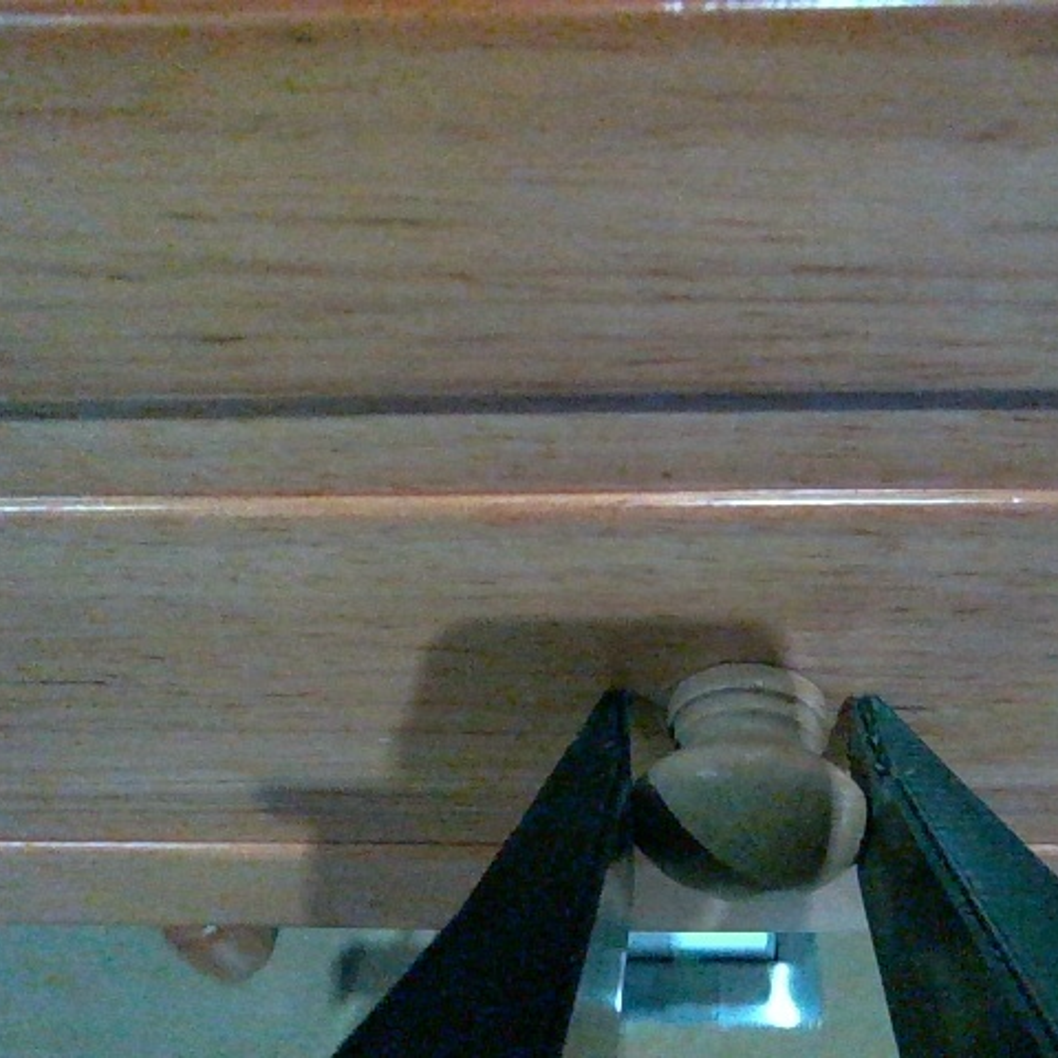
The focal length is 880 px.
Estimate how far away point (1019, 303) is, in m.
0.066
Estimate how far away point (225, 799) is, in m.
0.121
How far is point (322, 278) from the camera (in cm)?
6.5
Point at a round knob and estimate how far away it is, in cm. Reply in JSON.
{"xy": [741, 814], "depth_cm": 8.6}
